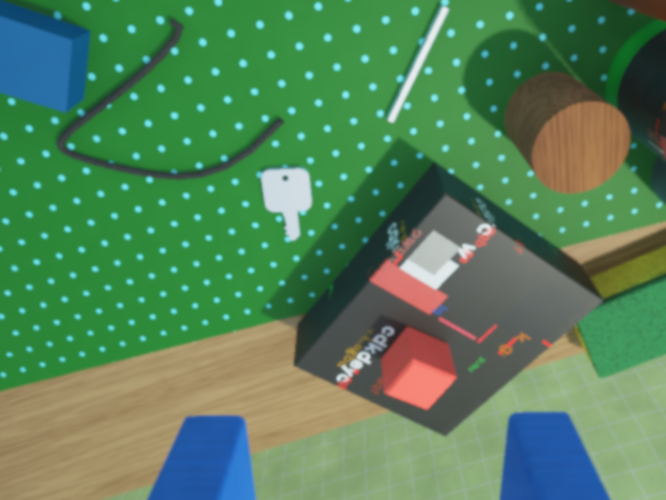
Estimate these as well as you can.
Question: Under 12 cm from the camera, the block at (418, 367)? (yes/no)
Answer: no

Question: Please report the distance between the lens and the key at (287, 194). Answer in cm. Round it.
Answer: approximately 31 cm

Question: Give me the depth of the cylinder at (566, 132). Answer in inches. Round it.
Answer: approximately 9 in

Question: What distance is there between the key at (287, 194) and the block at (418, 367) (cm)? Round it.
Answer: approximately 12 cm

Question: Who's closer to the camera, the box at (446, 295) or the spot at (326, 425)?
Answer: the box at (446, 295)

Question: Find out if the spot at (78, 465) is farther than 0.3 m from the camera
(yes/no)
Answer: yes

